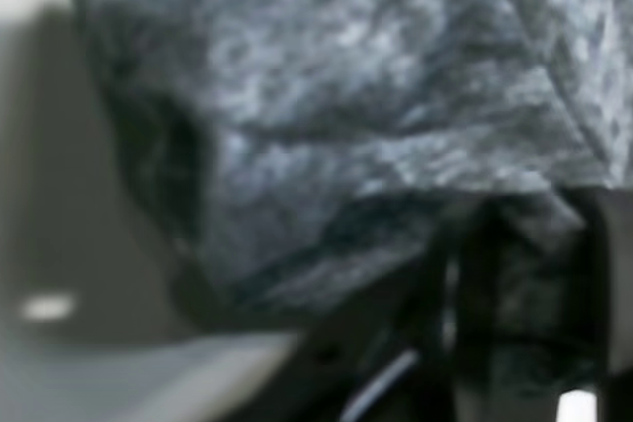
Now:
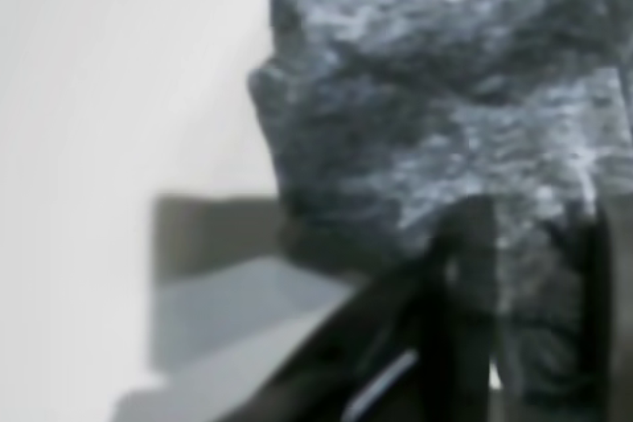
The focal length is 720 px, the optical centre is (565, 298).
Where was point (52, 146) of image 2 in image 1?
out of view
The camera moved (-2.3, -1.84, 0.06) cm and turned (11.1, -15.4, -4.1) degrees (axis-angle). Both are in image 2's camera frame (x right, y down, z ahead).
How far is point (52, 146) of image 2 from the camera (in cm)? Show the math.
Match in image 1: out of view, so can't triangulate
Depth ≈ 13.0 cm
